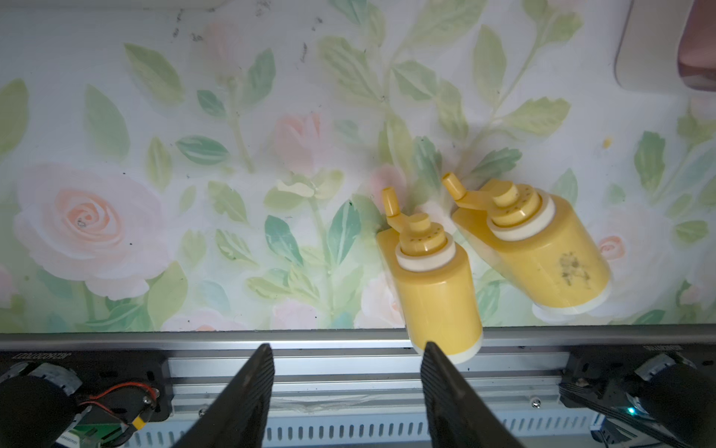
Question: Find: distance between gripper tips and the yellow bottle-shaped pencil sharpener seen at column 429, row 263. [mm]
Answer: 69

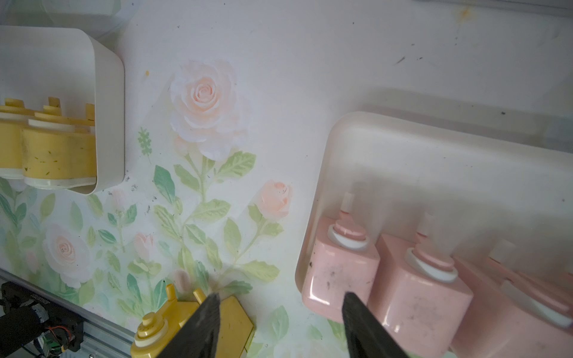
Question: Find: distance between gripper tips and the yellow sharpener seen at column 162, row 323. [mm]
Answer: 241

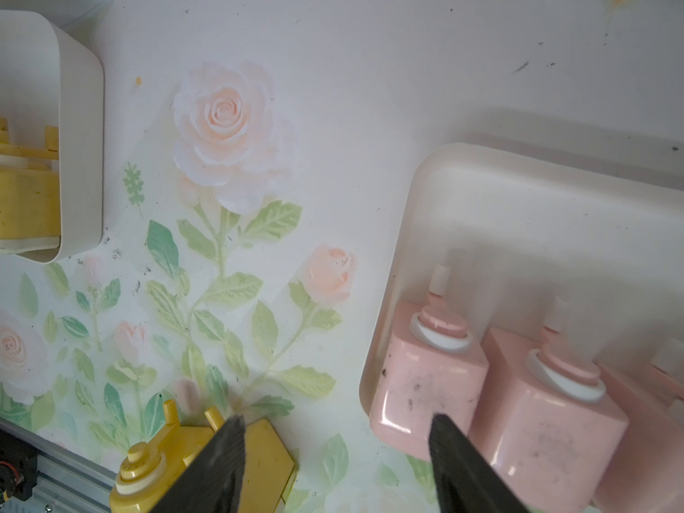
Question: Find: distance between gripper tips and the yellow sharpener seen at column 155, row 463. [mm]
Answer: 239

